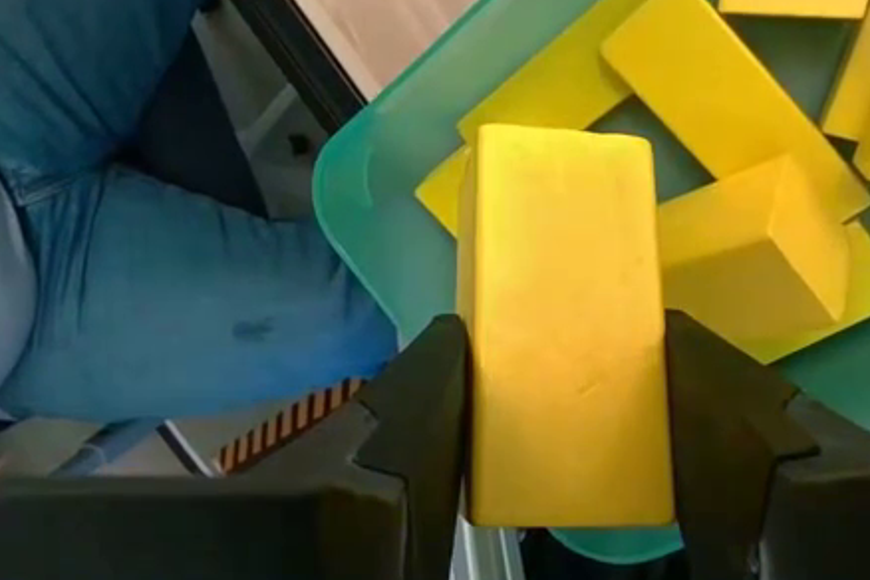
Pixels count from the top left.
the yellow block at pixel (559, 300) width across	29 mm
